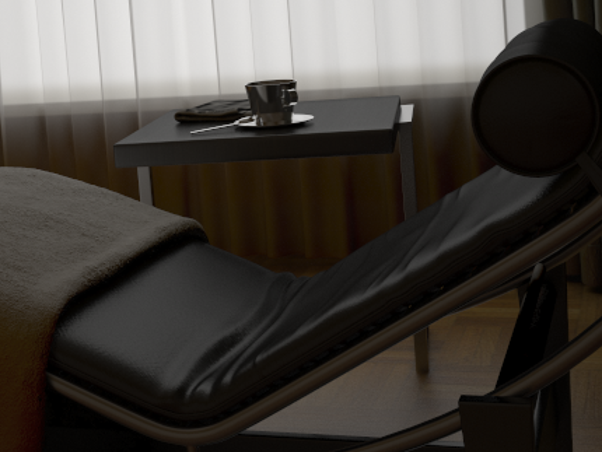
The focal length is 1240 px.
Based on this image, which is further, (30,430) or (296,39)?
(296,39)

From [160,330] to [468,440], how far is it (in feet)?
1.50

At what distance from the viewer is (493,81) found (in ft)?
4.32

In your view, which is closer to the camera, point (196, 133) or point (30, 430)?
point (30, 430)

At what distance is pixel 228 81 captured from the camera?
10.8 feet

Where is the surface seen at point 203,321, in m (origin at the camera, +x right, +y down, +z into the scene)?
(-0.13, 0.13, 1.71)

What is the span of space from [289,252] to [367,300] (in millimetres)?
1962

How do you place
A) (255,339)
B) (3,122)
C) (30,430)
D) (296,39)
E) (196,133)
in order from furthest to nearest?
1. (3,122)
2. (296,39)
3. (196,133)
4. (255,339)
5. (30,430)

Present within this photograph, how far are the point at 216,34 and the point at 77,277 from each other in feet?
5.64

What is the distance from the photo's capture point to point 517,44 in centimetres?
142

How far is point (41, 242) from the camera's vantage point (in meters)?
1.74

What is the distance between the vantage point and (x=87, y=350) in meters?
1.53

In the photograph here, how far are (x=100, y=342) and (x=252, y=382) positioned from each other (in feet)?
0.71

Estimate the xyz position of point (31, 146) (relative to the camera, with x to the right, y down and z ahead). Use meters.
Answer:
(-0.77, -0.22, 3.48)

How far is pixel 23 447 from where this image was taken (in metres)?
1.50

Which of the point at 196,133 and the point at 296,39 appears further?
the point at 296,39

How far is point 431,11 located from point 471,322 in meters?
0.80

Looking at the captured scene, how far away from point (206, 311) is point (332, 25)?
1568 millimetres

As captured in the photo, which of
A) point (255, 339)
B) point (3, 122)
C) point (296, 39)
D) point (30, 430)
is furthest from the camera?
point (3, 122)

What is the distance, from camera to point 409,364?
8.39 feet

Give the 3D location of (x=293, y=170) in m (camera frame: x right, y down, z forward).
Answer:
(-0.02, -0.15, 3.33)

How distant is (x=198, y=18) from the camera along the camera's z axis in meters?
3.28

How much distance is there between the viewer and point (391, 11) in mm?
3144
